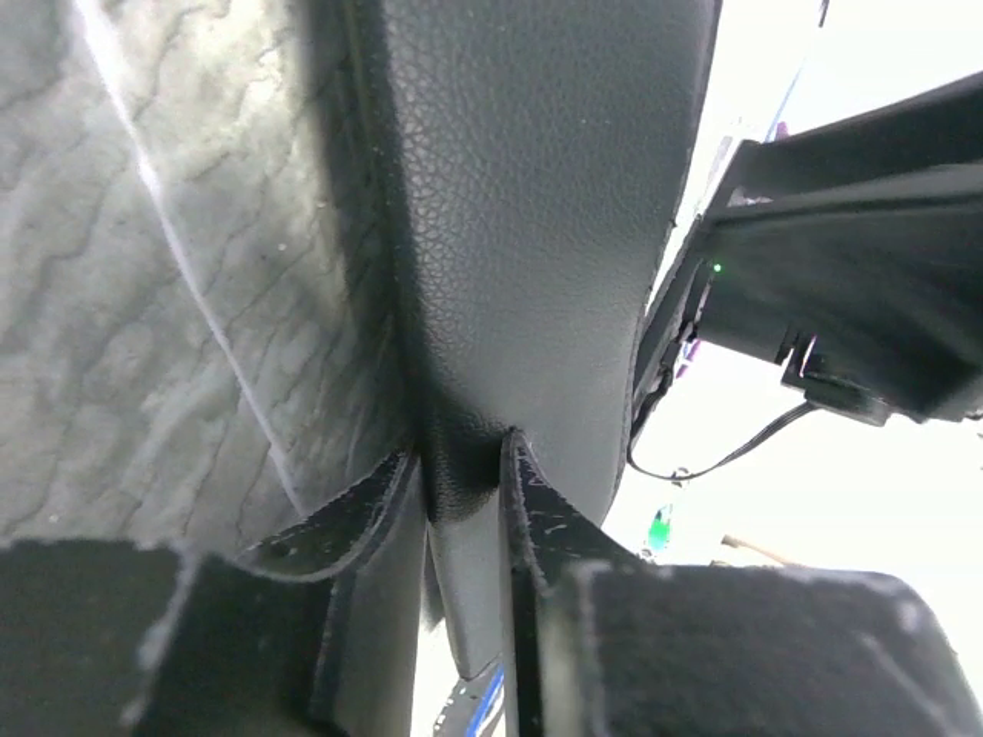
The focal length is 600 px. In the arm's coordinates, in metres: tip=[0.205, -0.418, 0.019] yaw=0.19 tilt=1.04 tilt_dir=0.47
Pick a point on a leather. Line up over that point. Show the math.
Leather: at (533, 123)
Where the gripper would land: (465, 443)
Offset right in the image ≈ 0.012 m
Offset up in the image ≈ 0.074 m
Image right, in the arm's axes = (cos(yaw), sin(yaw)) = (cos(0.19), sin(0.19)) = (0.982, 0.189)
Image up, in the arm's axes = (-sin(yaw), cos(yaw)) = (-0.189, 0.982)
Move = offset right · image right + offset up · image up = 0.012 · (0.982, 0.189) + 0.074 · (-0.189, 0.982) = (-0.002, 0.075) m
New position = tip + move = (0.205, -0.418) + (-0.002, 0.075) = (0.203, -0.343) m
Distance to move = √((-0.002)² + 0.075²) = 0.075 m
Lined up before the move (within 0.02 m)? 0.075 ≥ 0.02, so no
